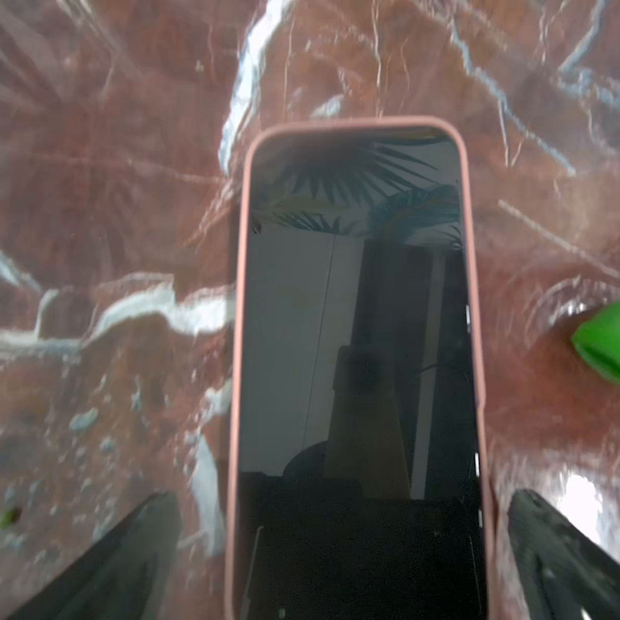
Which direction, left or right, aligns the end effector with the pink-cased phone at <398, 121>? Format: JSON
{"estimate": "right"}
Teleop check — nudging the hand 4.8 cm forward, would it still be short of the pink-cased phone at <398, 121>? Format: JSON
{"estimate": true}
